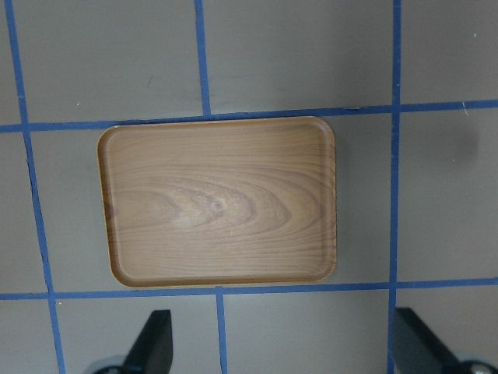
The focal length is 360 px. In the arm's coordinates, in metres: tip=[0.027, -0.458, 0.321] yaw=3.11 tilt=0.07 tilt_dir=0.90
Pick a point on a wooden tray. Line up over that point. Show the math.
Wooden tray: at (226, 202)
Where the gripper would land: (269, 192)
Error right in the picture ≈ -0.060 m
Error up in the picture ≈ -0.012 m
Picture right, in the arm's axes = (cos(yaw), sin(yaw)) = (cos(3.11), sin(3.11)) = (-1.000, 0.032)
Picture up, in the arm's axes = (-sin(yaw), cos(yaw)) = (-0.032, -1.000)
Move = error right × picture right + error up × picture up = -0.060 × (-1.000, 0.032) + (-0.012) × (-0.032, -1.000) = (0.060, 0.010) m
Target = tip + move = (0.027, -0.458) + (0.060, 0.010) = (0.087, -0.448) m
Distance to move = √(0.060² + 0.010²) = 0.061 m
Lined up already (within 0.02 m)? 0.061 ≥ 0.02, so no
